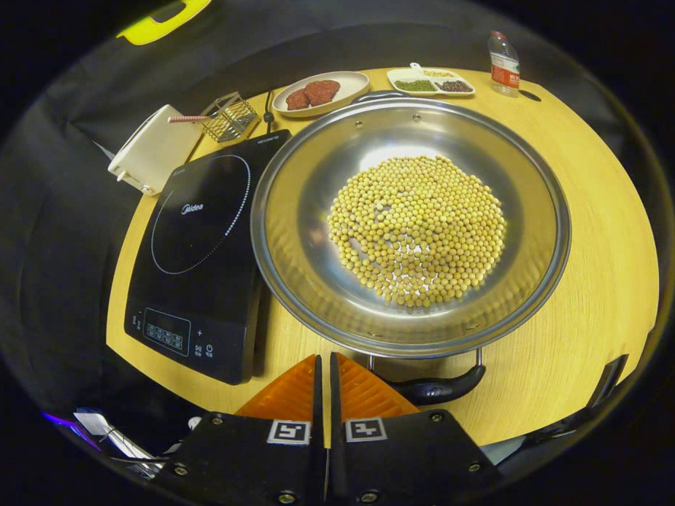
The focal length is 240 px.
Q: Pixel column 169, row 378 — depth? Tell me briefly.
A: Around 22.9 cm.
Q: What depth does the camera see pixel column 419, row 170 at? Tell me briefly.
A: 22.3 cm from the camera.
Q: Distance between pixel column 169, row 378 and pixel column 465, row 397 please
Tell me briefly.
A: Around 37.5 cm.
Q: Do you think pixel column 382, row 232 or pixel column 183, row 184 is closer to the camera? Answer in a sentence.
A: Pixel column 382, row 232 is closer to the camera.
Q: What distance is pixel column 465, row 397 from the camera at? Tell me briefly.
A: Close to 14.4 cm.
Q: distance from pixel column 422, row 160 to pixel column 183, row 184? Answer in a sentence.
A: I get 35.1 cm.
